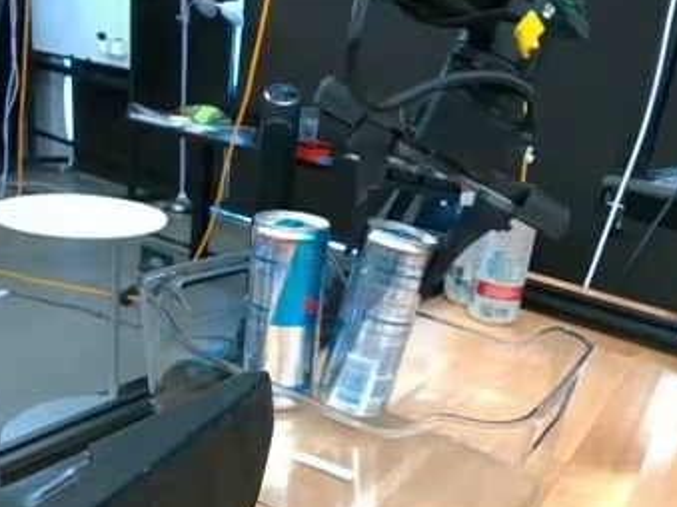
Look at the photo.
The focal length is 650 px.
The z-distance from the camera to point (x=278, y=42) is 296 cm.
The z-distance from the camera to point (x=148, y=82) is 373 cm.
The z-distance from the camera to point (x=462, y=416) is 50 cm.
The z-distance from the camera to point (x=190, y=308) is 44 cm.
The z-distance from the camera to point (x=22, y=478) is 38 cm.
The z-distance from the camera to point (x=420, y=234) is 40 cm.
